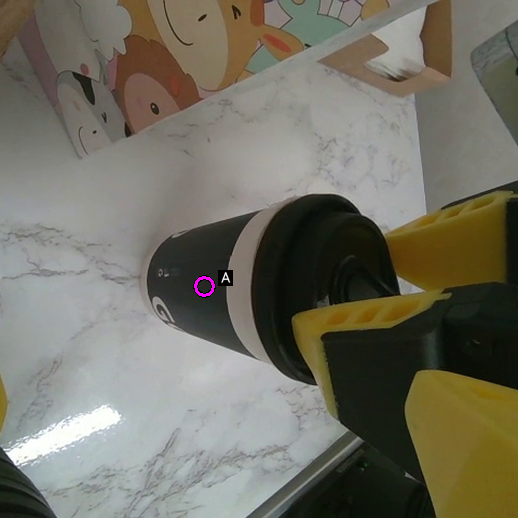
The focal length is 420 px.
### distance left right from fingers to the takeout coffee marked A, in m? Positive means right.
-0.002

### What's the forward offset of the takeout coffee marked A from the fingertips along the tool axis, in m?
0.109

